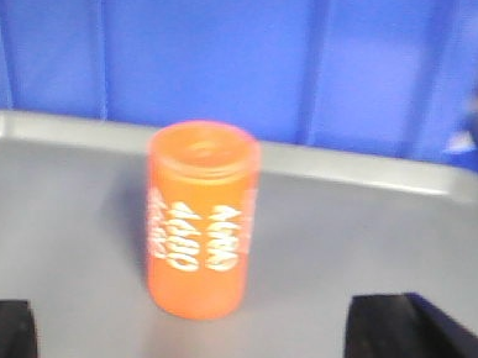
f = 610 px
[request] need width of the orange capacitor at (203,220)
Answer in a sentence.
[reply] The breadth of the orange capacitor at (203,220) is about 4.6 cm.
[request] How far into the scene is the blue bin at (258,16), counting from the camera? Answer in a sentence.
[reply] The camera is separated from the blue bin at (258,16) by 36.5 cm.
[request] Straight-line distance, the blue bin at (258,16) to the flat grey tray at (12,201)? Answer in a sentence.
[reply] Measured point to point, the blue bin at (258,16) and the flat grey tray at (12,201) are 18.1 cm apart.
